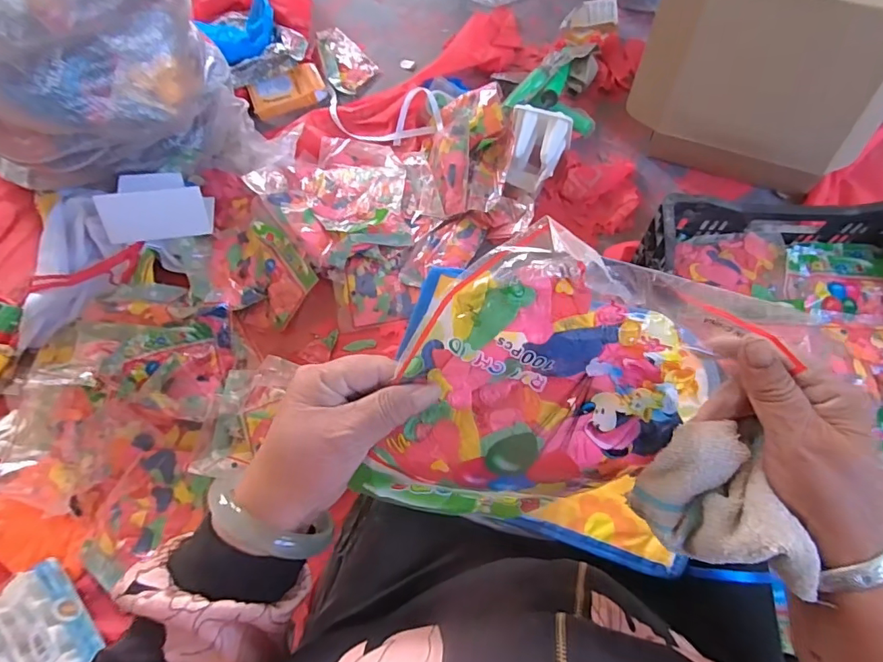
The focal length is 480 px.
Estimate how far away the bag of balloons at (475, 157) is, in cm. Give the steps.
Endpoints: (482, 86), (482, 212)
Real span ~ 24.4 cm
Span in the image = 212 - 86 = 126 px
Depth = focal length * real span / span in the image = 480 * 24.4 / 126 = 93.0 cm
